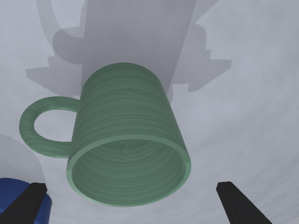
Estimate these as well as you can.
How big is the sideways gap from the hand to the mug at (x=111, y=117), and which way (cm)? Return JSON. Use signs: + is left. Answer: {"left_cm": 1.0}
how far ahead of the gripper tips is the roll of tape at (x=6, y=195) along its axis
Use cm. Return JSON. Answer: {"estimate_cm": 7.6}
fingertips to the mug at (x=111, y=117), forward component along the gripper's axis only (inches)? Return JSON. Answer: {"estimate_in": 0.6}
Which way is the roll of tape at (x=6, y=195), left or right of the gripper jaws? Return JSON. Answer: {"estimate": "left"}
